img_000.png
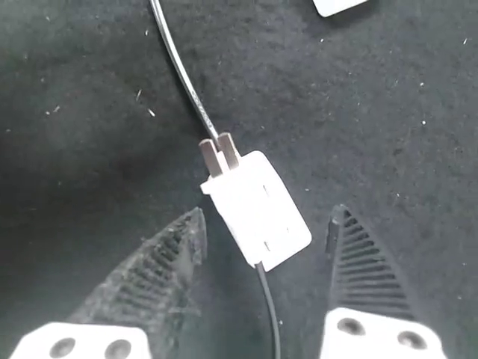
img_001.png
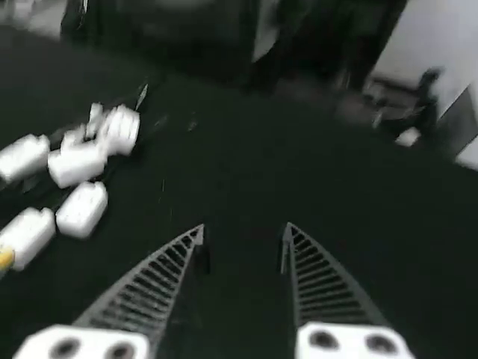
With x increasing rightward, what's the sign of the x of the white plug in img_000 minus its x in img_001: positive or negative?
positive
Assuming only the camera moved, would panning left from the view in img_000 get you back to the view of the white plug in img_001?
no
